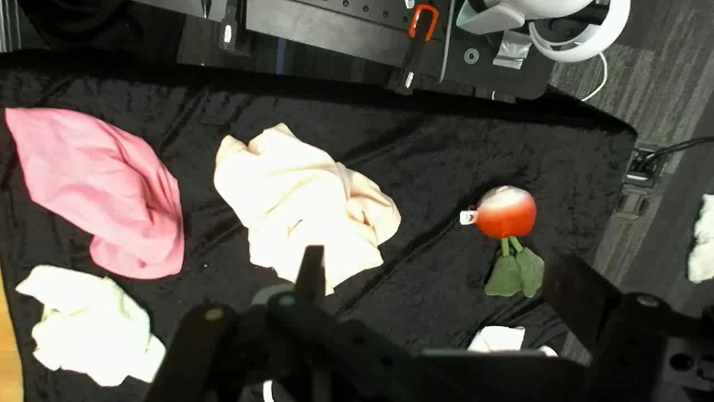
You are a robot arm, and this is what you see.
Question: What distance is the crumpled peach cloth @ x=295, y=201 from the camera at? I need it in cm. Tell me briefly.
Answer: The camera is 54 centimeters from the crumpled peach cloth @ x=295, y=201.

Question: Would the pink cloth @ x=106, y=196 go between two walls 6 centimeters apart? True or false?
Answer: false

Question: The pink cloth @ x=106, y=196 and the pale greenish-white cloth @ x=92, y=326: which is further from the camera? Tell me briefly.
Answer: The pale greenish-white cloth, by depth.

